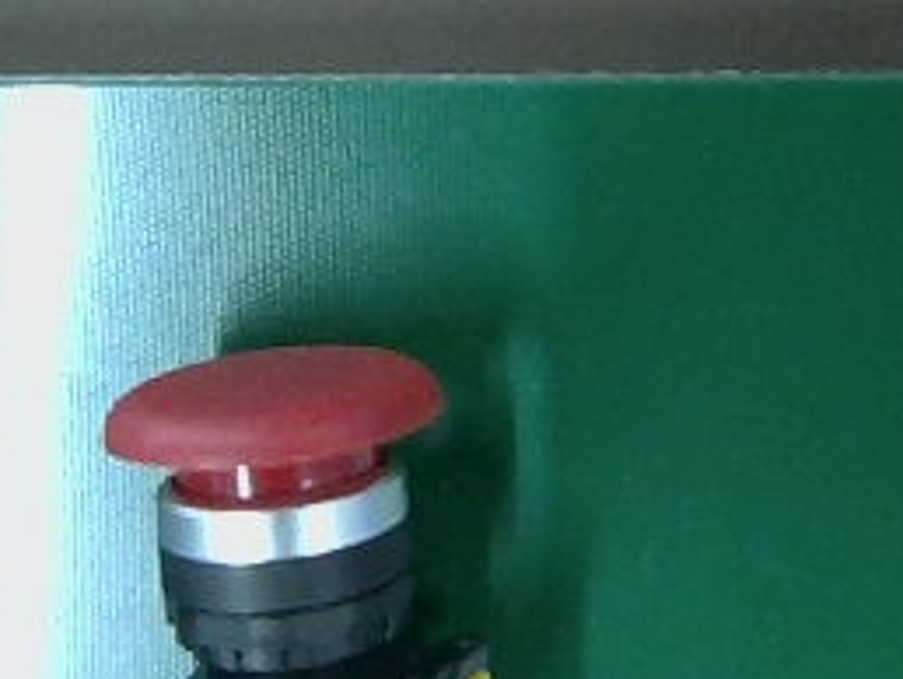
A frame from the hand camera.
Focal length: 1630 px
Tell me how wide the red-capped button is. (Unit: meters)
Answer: 0.019 metres
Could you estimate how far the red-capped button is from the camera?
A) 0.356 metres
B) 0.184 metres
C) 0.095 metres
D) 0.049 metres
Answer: B
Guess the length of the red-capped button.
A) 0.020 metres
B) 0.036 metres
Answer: B
